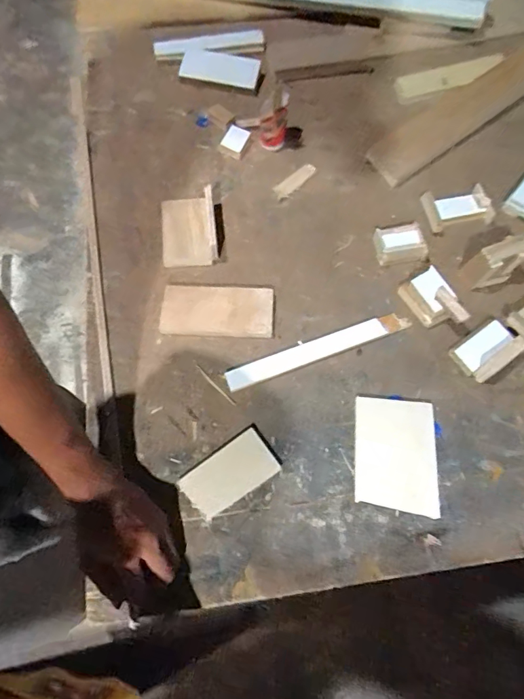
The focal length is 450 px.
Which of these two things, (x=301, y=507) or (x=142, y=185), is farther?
(x=142, y=185)

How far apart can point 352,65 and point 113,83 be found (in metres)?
0.43

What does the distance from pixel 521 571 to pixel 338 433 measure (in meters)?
0.94

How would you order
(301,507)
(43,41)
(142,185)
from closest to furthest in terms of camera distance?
(301,507) < (142,185) < (43,41)

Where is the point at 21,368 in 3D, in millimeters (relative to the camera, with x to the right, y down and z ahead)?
(-201, 16, 379)

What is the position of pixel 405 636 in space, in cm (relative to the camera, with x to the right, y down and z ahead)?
(37.9, 75.8, 119.3)

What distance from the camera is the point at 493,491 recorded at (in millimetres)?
546

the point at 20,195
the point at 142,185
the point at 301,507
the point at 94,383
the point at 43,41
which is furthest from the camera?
the point at 43,41

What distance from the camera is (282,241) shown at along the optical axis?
68.3cm

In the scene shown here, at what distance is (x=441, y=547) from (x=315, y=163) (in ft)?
1.93

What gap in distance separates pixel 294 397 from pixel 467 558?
27.5 centimetres

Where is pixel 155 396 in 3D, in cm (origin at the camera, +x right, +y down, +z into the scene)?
(-14.1, 6.2, 59.5)

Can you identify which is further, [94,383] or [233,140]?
[233,140]

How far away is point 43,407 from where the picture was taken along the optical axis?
0.41 meters

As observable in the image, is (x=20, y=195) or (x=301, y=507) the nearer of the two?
(x=301, y=507)

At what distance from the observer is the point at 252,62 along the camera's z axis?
801mm

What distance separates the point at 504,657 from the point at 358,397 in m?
0.99

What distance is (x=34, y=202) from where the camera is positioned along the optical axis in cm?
165.6

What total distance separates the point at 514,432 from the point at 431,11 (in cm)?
72.8

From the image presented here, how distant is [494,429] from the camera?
1.895 ft

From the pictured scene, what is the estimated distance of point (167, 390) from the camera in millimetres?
599

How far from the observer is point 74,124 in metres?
1.76

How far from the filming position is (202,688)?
1.13 metres
